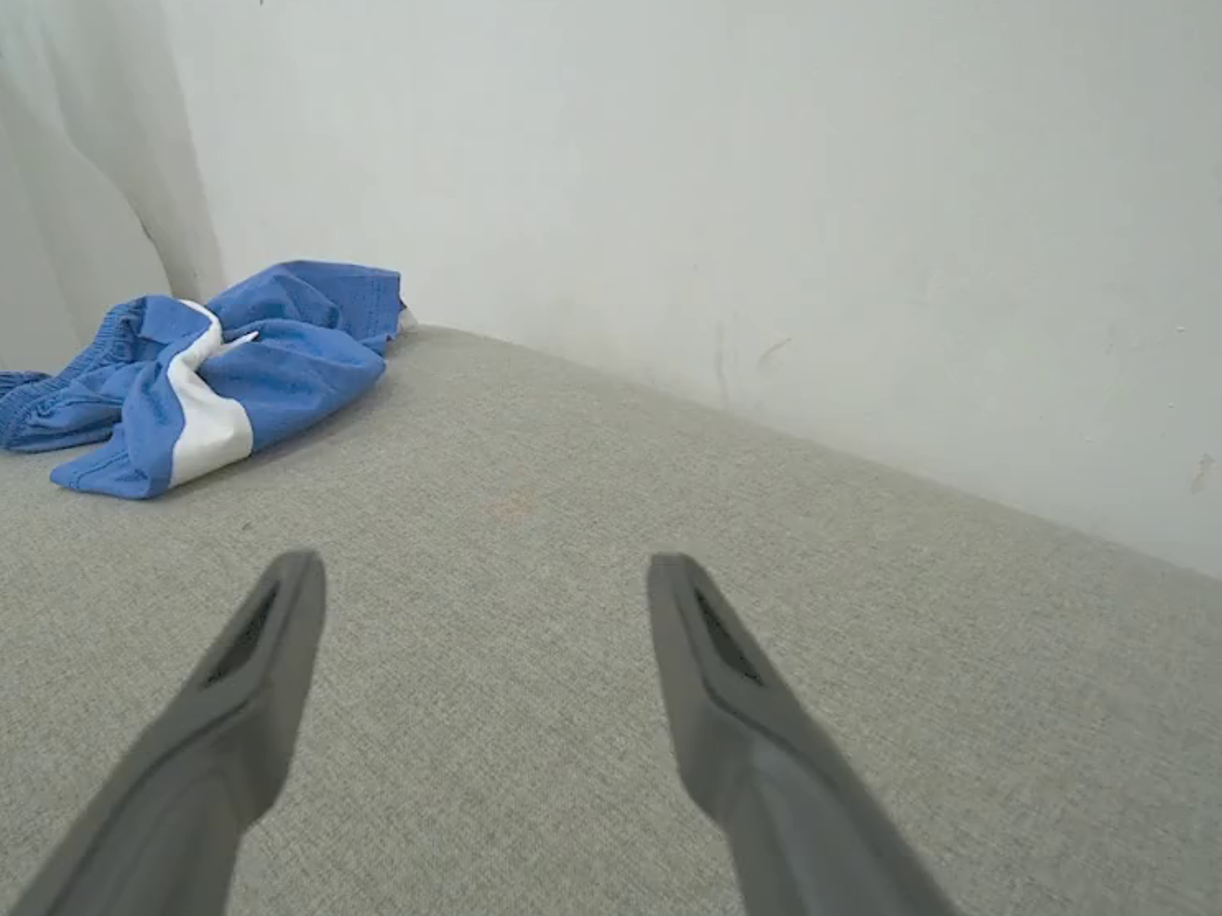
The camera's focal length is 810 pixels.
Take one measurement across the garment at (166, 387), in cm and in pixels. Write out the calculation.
Actual size: about 25.1 cm
Endpoints: (19, 450), (398, 289)
Size in the image = sqrt((398 - 19)^2 + (450 - 289)^2) = 412 px
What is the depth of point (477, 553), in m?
0.303
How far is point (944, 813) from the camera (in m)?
0.195
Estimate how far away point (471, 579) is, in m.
0.288
